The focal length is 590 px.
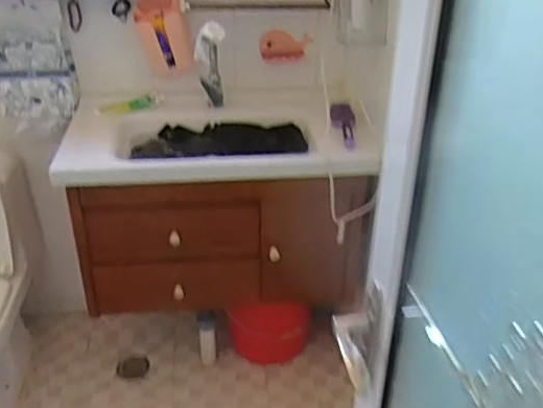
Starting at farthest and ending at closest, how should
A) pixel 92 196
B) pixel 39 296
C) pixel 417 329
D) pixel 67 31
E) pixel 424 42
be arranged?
pixel 39 296 → pixel 67 31 → pixel 92 196 → pixel 417 329 → pixel 424 42

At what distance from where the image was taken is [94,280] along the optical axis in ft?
5.15

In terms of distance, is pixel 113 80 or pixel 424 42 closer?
pixel 424 42

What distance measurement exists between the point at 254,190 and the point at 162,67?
461mm

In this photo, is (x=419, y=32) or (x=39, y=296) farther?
(x=39, y=296)

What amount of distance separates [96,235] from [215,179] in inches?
13.34

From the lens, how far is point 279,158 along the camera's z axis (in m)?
1.49

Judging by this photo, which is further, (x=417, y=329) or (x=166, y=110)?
(x=166, y=110)

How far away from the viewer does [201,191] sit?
4.933 ft

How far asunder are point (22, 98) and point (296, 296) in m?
0.93

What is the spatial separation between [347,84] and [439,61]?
1215 mm

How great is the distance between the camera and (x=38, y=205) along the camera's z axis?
6.059 feet

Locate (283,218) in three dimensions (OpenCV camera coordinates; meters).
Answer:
(0.031, 0.036, 1.524)

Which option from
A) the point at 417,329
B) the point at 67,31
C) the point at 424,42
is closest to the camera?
the point at 424,42

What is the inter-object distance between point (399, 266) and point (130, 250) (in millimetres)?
1005

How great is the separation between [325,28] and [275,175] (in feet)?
1.70

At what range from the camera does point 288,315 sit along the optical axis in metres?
1.70

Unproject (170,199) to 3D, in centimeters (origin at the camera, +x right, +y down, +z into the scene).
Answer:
(-25.6, -1.2, 149.5)

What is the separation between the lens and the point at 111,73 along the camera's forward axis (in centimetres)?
165.5

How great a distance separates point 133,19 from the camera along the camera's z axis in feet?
5.26

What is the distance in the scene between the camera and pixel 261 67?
5.750 ft

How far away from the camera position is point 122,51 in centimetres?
163.4

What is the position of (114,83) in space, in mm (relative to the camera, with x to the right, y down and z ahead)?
(-445, -341, 1663)
